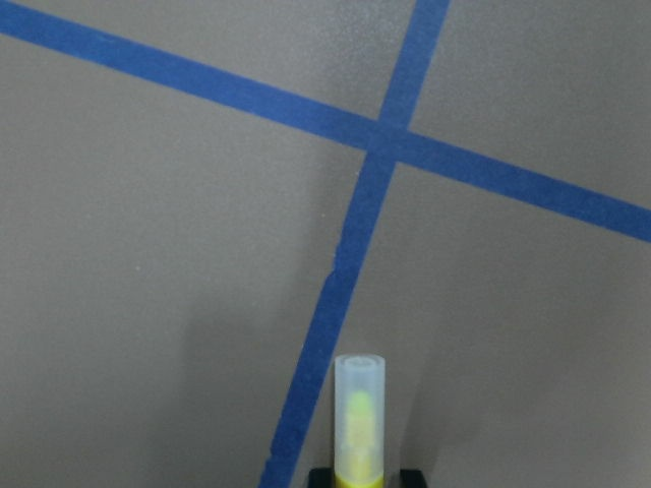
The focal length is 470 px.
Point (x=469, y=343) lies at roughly 15.5 centimeters from the camera.
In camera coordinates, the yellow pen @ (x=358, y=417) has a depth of 14.8 centimeters.
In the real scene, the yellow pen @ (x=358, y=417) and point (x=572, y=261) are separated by 8.6 centimeters, point to point.
